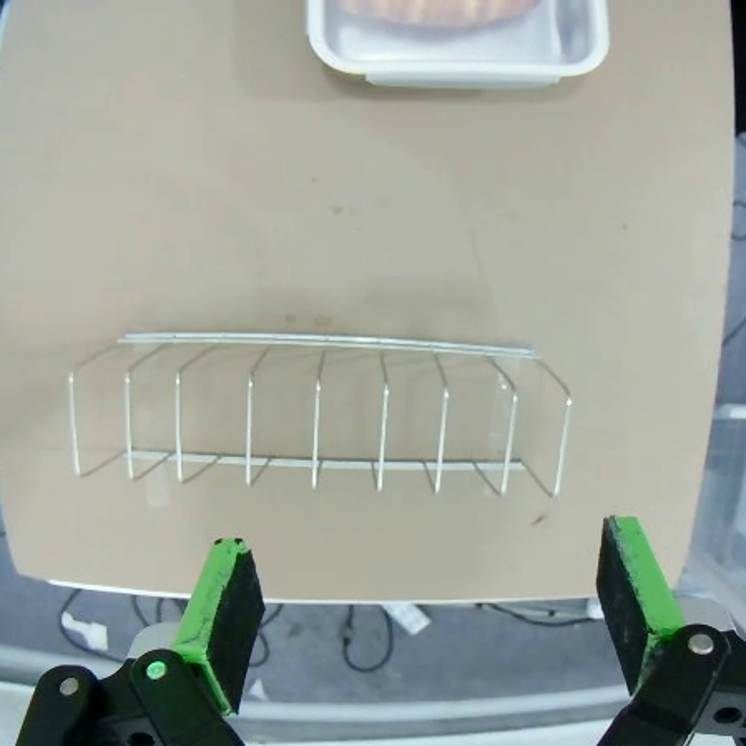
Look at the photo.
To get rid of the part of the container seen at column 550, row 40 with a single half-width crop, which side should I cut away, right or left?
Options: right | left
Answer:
right
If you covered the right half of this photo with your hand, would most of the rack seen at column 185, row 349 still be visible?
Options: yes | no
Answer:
yes
